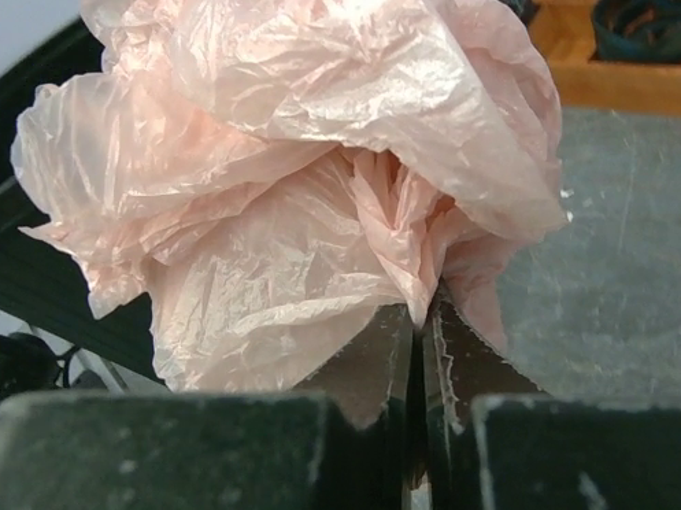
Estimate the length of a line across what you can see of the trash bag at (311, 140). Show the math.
Real span ≈ 12.9 cm
Endpoints: (27, 192), (556, 96)
Span in pixels = √((556 − 27)² + (192 − 96)²) = 538 px
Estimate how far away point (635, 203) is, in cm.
43.9
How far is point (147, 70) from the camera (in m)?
0.135
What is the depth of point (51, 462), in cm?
3.1
